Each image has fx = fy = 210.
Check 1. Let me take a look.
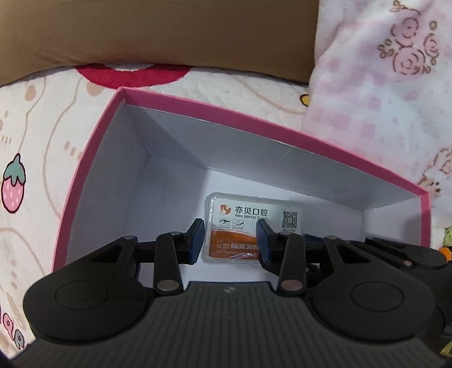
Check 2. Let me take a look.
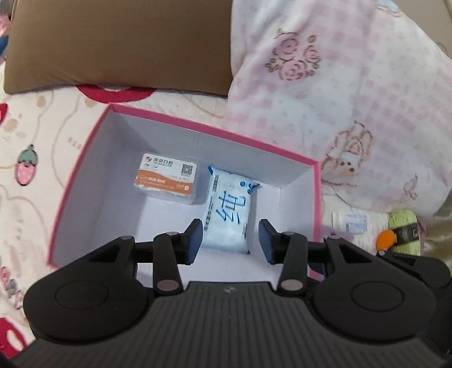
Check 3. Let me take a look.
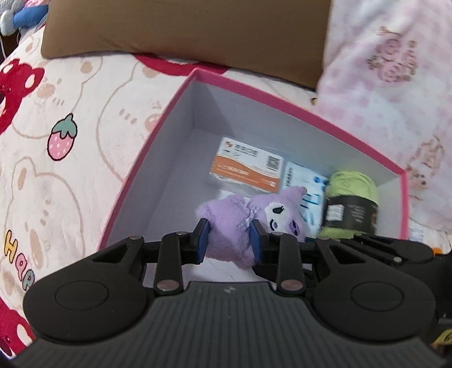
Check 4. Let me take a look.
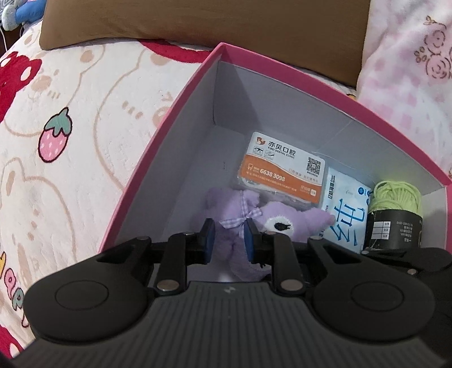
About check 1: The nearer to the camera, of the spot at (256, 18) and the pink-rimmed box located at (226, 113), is the pink-rimmed box located at (226, 113).
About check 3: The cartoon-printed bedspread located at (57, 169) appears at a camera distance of 23 cm.
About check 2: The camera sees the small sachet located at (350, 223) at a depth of 35 cm.
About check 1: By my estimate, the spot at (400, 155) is 16 cm from the camera.
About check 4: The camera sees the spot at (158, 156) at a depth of 12 cm.
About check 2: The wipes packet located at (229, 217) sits 29 cm from the camera.
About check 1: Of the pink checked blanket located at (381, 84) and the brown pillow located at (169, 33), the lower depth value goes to the pink checked blanket.
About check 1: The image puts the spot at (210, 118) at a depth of 13 cm.
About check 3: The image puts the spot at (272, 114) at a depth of 21 cm.
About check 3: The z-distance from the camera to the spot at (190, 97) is 21 cm.
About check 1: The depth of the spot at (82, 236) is 11 cm.
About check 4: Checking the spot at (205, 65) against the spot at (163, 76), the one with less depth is the spot at (205, 65).
